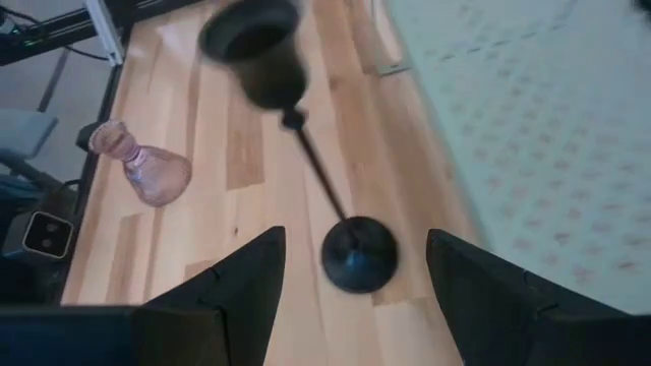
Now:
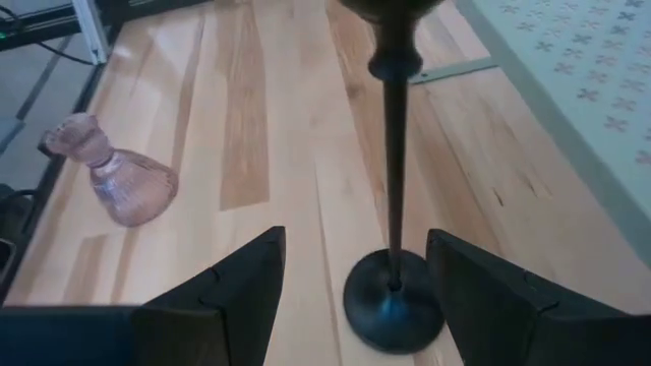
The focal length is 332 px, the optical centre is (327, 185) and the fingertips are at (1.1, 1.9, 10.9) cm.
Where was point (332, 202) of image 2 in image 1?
[314, 182]
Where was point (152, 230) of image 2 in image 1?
[174, 208]
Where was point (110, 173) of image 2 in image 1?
[138, 165]
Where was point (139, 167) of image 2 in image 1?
[161, 159]
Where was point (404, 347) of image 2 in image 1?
[365, 287]
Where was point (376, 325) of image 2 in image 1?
[344, 274]
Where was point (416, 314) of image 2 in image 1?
[373, 263]
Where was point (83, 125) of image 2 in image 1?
[116, 130]
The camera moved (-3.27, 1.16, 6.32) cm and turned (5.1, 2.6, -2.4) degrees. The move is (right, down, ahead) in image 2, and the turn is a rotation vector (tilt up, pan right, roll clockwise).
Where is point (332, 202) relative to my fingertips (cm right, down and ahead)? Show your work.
Same point in image 1: (314, 182)
Lens distortion: small
Corrected for the turn = (314, 182) rotated by (-5.1, -2.6, 2.4) degrees = (298, 211)
Disparity in x = 298 − 332 = -34 px
Pixels from centre = 298 − 327 = -29 px
Depth = (focal length × move right − pixels from centre × move ahead) / disparity = (332 × (-3.27) − (-29) × 6.32) / (-34) = (-1085.64 − (-183.28)) / (-34) = -902.36 / (-34) = 26.5 cm
Right of the camera = (x − centre x) × depth / focal length = (332 − 327) × 26.5 / 332 = 0.4 cm
Down from the camera = (y − centre y) × depth / focal length = (202 − 185) × 26.5 / 332 = 1.4 cm
Offset = (right, down, depth) − fingertips = (0.4, 1.4, 26.5) − (1.1, 1.9, 10.9) = (-0.7, -0.5, 15.6) cm
Between the fingers? no
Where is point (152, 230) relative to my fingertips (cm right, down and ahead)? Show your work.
Same point in image 1: (174, 208)
Lens distortion: small
Corrected for the turn = (174, 208) rotated by (-5.1, -2.6, 2.4) degrees = (152, 232)
Disparity in y = 232 − 230 = 2 px, too small to triangulate
Depth by eye ≈ 28.8 cm
Right of the camera ≈ -15.4 cm
Down from the camera ≈ 3.9 cm
Offset = (right, down, depth) − fingertips = (-15.4, 3.9, 28.8) − (1.1, 1.9, 10.9) = (-16.5, 2.0, 17.9) cm
Between the fingers? no
